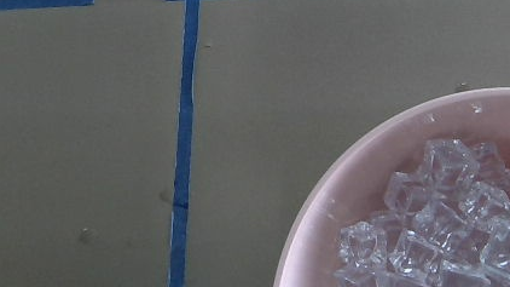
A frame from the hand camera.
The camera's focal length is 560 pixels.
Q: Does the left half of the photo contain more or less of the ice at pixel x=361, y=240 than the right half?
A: Less
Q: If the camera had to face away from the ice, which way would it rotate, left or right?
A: Left
